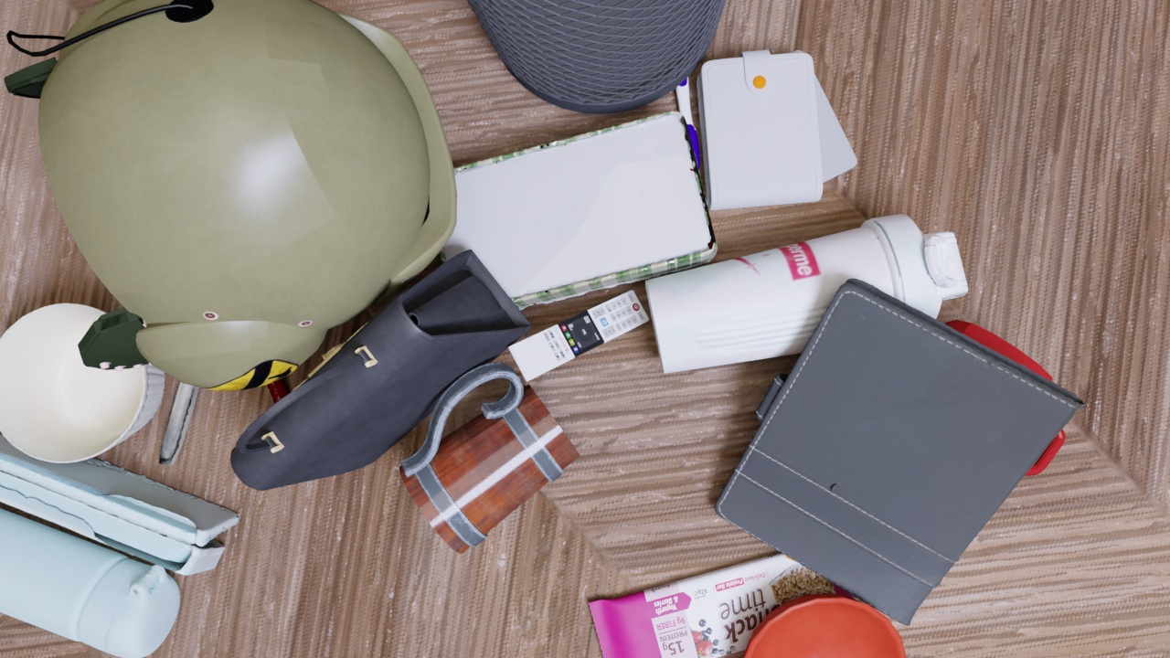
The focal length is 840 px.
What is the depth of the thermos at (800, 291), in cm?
61.5
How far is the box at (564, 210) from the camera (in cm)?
63.5
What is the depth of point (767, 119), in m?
0.63
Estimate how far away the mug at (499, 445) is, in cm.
60.7
